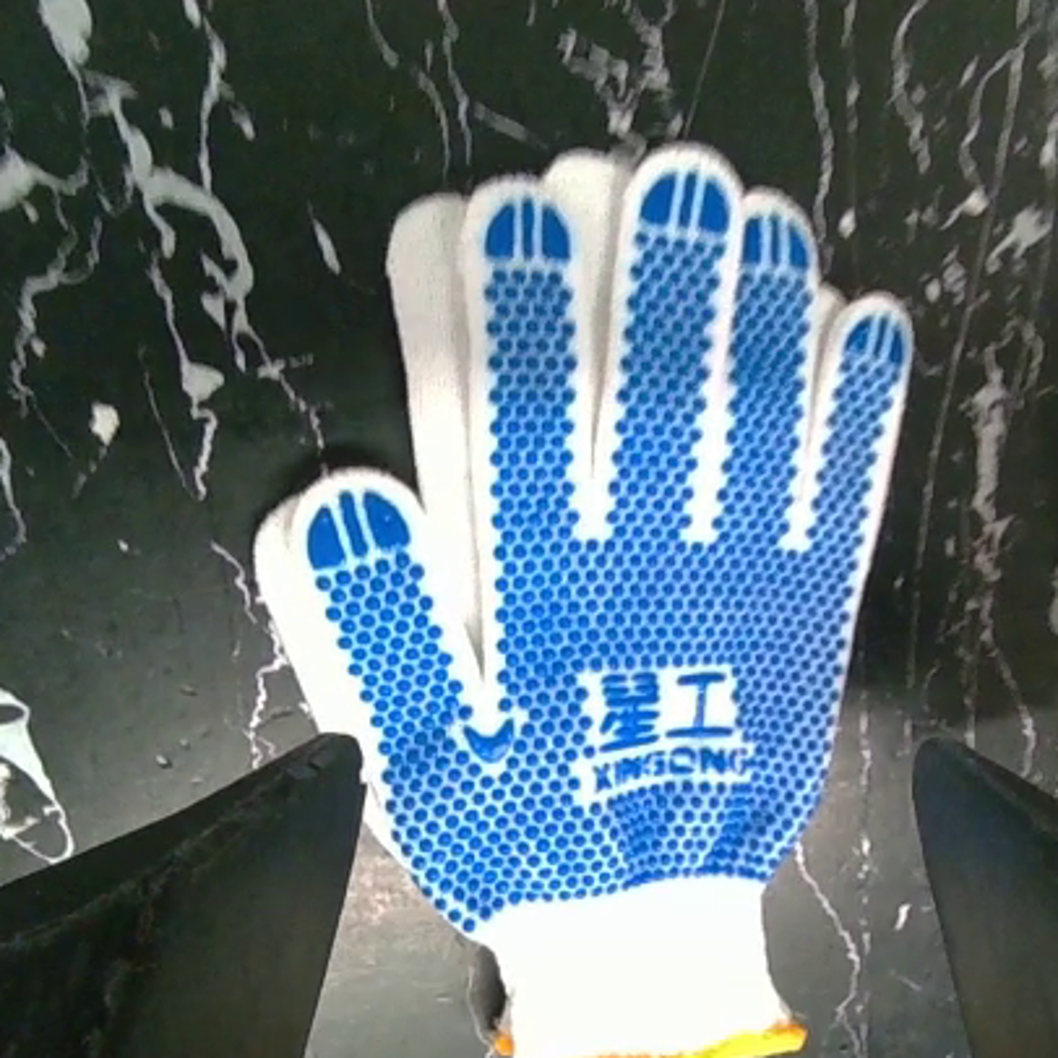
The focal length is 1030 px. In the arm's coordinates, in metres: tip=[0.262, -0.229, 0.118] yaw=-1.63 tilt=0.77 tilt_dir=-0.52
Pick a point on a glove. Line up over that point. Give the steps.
Glove: pixel (577, 650)
Going straight down, the gripper lands at: (480, 637)
Offset right in the image ~ 0.022 m
Offset up in the image ~ -0.005 m
Image right, in the arm's axes = (cos(yaw), sin(yaw)) = (cos(-1.63), sin(-1.63)) = (-0.059, -0.998)
Image up, in the arm's axes = (-sin(yaw), cos(yaw)) = (0.998, -0.059)
Move = offset right * image right + offset up * image up = 0.022 * (-0.059, -0.998) + (-0.005) * (0.998, -0.059) = (-0.006, -0.022) m
Goal = tip + move = (0.262, -0.229) + (-0.006, -0.022) = (0.256, -0.251) m
Length of the move = sqrt((-0.006)**2 + (-0.022)**2) = 0.023 m
Lined up before moving (within 0.02 m)? 0.023 >= 0.02, so no
